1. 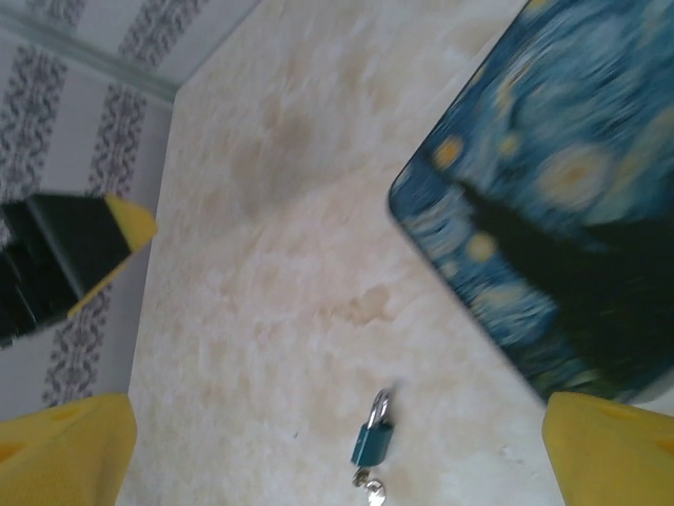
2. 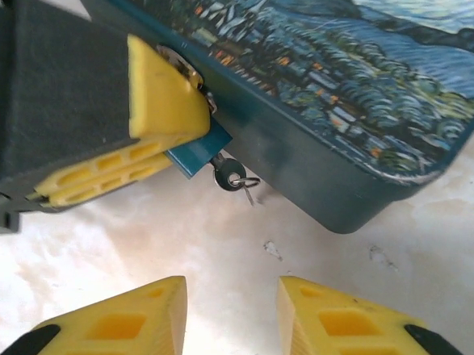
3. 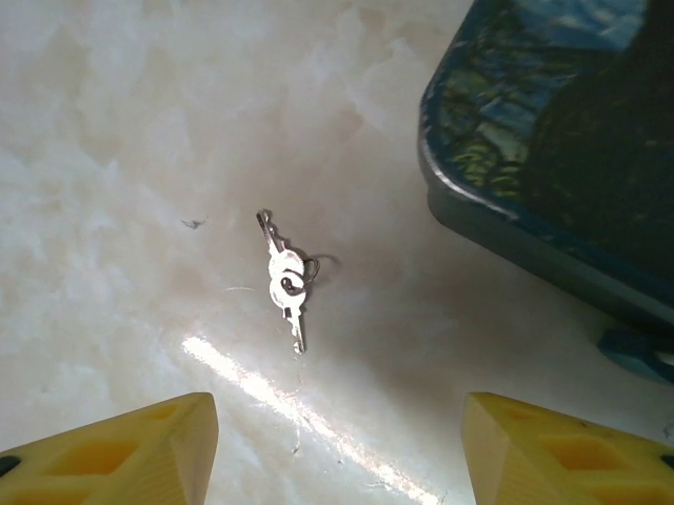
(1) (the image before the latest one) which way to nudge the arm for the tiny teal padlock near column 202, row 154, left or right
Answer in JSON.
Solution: {"answer": "left"}
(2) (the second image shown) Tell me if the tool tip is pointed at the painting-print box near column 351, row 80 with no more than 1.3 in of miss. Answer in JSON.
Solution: {"answer": false}
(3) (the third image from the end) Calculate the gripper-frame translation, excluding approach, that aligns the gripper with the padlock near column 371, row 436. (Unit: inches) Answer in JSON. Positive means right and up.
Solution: {"right_in": 0.8, "up_in": -5.6}
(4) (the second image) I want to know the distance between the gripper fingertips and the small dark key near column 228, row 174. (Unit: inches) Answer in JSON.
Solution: {"answer_in": 1.9}
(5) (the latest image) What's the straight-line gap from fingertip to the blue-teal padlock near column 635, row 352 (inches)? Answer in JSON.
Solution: {"answer_in": 3.2}
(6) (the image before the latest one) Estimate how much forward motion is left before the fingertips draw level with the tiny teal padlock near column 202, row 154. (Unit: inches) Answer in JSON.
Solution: {"answer_in": 1.7}
